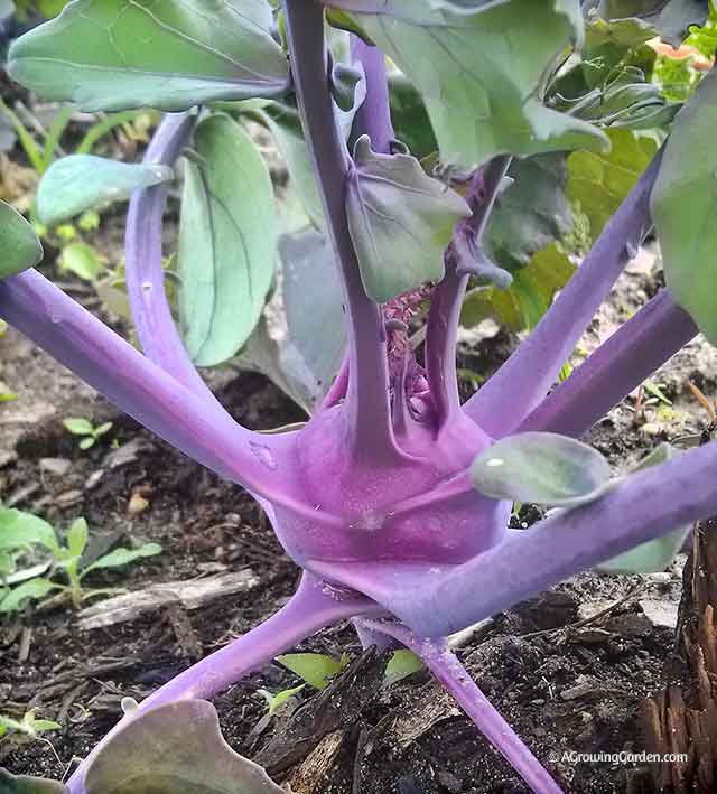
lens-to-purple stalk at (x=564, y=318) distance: 0.310 meters
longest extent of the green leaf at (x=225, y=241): 0.067 meters
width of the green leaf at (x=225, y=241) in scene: 0.026 meters
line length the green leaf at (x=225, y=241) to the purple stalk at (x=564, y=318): 0.112 meters
